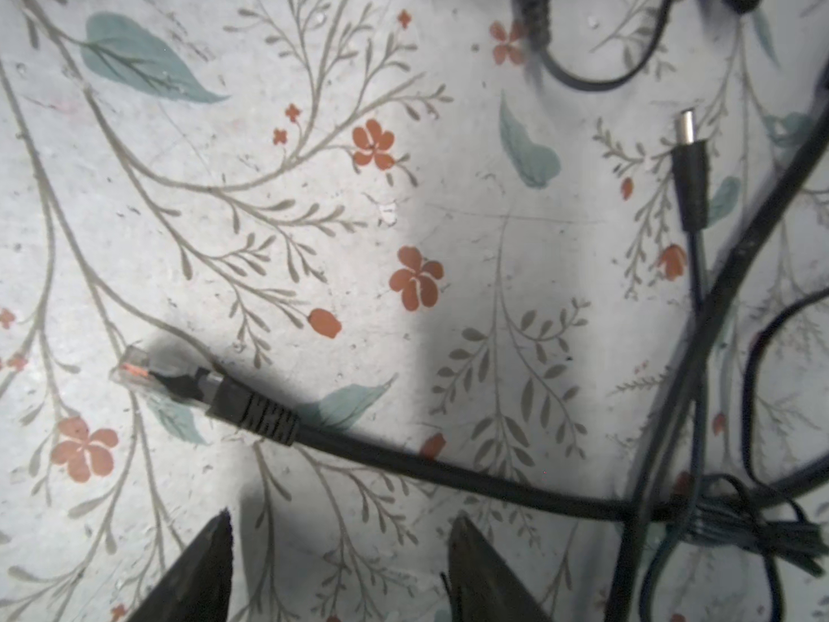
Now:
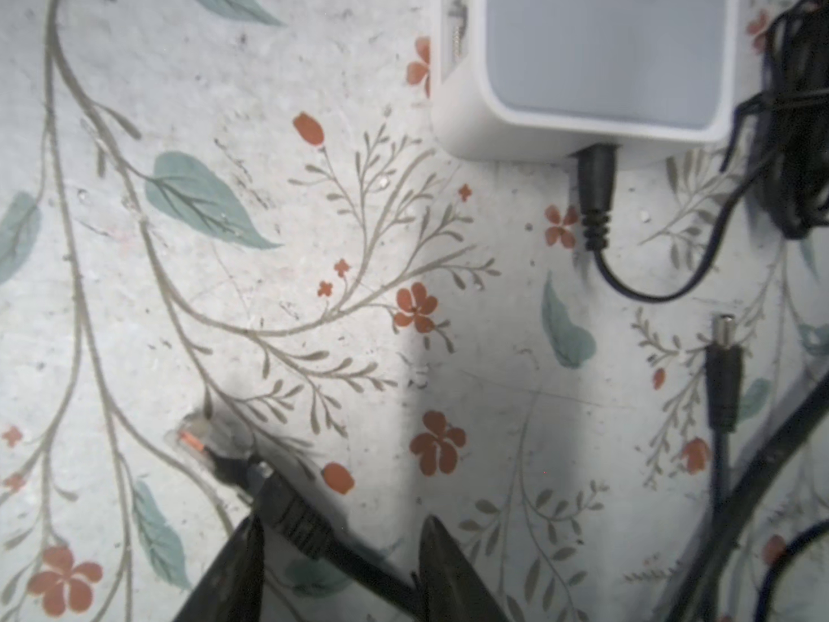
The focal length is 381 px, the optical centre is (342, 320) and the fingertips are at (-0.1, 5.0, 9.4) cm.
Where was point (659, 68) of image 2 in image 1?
out of view
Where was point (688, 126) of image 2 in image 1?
out of view
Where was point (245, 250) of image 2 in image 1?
[194, 106]
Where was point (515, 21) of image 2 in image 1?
out of view
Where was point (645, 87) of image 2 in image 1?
out of view
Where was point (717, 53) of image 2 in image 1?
out of view
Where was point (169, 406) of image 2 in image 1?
[149, 271]
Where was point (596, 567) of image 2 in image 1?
[587, 381]
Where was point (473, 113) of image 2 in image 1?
out of view
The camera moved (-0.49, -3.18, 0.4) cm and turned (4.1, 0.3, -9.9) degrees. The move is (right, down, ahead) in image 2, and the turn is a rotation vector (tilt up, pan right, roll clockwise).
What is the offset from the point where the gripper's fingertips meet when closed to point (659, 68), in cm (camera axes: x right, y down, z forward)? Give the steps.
In image 1: out of view, so can't triangulate
Depth ≈ 8.8 cm
Right of the camera ≈ 7.4 cm
Down from the camera ≈ -5.5 cm
Offset = (right, down, depth) - fingertips = (7.4, -5.5, 8.8) - (-0.1, 5.0, 9.4) = (7.5, -10.5, -0.6) cm
Between the fingers? no
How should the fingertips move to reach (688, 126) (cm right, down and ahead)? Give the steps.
In image 1: out of view, so can't triangulate
Depth ≈ 9.1 cm
Right of the camera ≈ 8.3 cm
Down from the camera ≈ -4.3 cm
Offset = (right, down, depth) - fingertips = (8.3, -4.3, 9.1) - (-0.1, 5.0, 9.4) = (8.4, -9.3, -0.3) cm
Between the fingers? no
